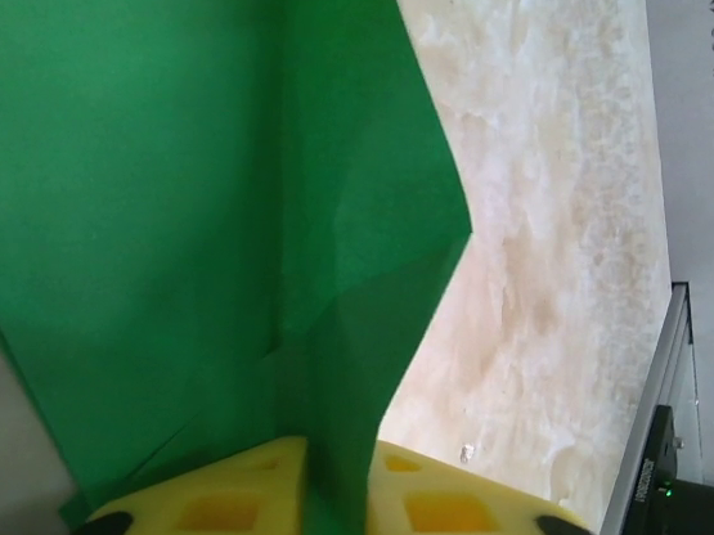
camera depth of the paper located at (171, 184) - 8.2 cm
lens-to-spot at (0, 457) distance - 6.3 cm
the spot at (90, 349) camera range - 7.1 cm
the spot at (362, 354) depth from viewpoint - 8.4 cm
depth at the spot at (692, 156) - 54.1 cm
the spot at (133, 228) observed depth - 7.7 cm
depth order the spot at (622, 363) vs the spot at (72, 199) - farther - the spot at (622, 363)
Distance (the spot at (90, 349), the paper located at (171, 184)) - 2.9 cm
